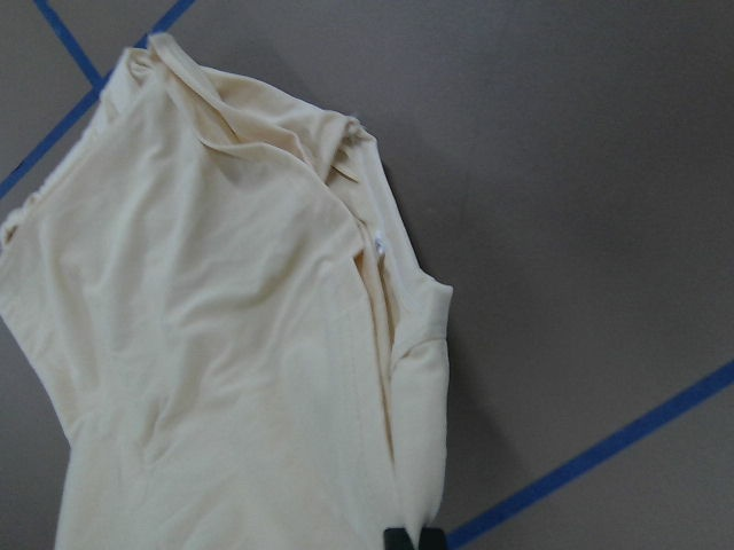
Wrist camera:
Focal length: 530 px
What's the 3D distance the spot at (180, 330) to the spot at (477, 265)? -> ~20.1 cm
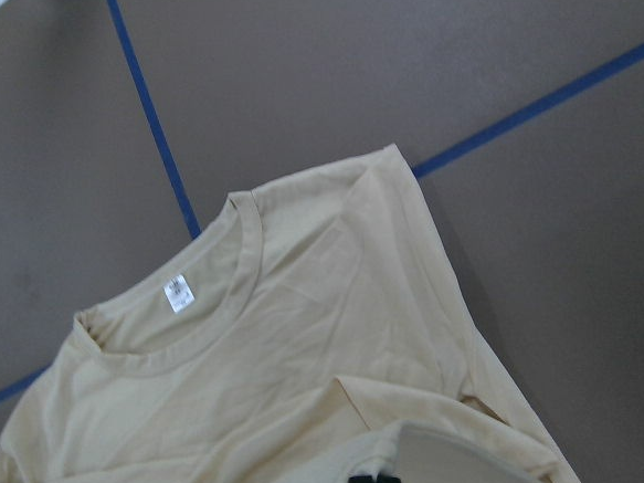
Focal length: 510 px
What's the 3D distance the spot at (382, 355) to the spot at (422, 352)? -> ~2.8 cm
